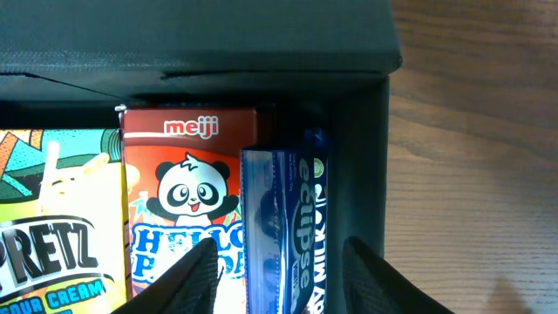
Check whether the blue Eclipse gum pack at (277, 196) sits less than 0.05 m away from the jaw tips. Return JSON.
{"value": true}

Check whether the Hello Panda box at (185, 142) sits less than 0.03 m away from the jaw tips. Return JSON.
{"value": false}

